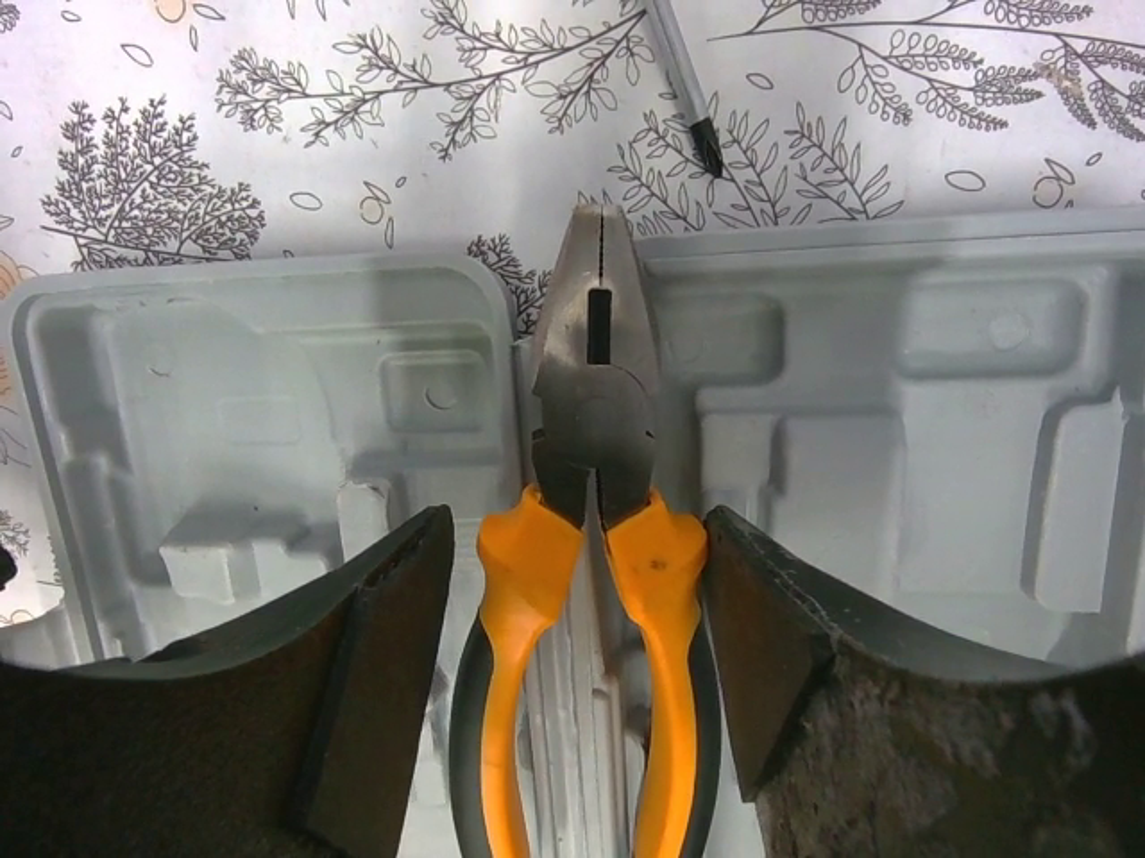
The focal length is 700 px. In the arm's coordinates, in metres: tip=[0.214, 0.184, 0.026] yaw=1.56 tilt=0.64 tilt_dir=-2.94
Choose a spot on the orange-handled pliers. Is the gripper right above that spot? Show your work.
Orange-handled pliers: at (659, 558)
Going straight down, the gripper lands at: (575, 524)
Gap right in the image ≈ 0.019 m
Gap up in the image ≈ 0.002 m
Image right, in the arm's axes = (cos(yaw), sin(yaw)) = (cos(1.56), sin(1.56)) = (0.011, 1.000)
Image up, in the arm's axes = (-sin(yaw), cos(yaw)) = (-1.000, 0.011)
Move = gap right * image right + gap up * image up = 0.019 * (0.011, 1.000) + 0.002 * (-1.000, 0.011) = (-0.002, 0.019) m
Goal = tip + move = (0.214, 0.184) + (-0.002, 0.019) = (0.212, 0.203) m
Distance to move = sqrt((-0.002)^2 + 0.019^2) = 0.019 m
Lined up (within 0.02 m)? 0.019 < 0.02, so yes
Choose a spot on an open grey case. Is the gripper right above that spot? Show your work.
Open grey case: at (269, 429)
Going straight down, the gripper lands at: (575, 524)
Gap right in the image ≈ -0.080 m
Gap up in the image ≈ 0.014 m
Image right, in the arm's axes = (cos(yaw), sin(yaw)) = (cos(1.56), sin(1.56)) = (0.011, 1.000)
Image up, in the arm's axes = (-sin(yaw), cos(yaw)) = (-1.000, 0.011)
Move = gap right * image right + gap up * image up = -0.080 * (0.011, 1.000) + 0.014 * (-1.000, 0.011) = (-0.015, -0.080) m
Goal = tip + move = (0.214, 0.184) + (-0.015, -0.080) = (0.199, 0.104) m
Distance to move = sqrt((-0.015)^2 + (-0.080)^2) = 0.081 m
Lined up (within 0.02 m)? 0.081 >= 0.02, so no
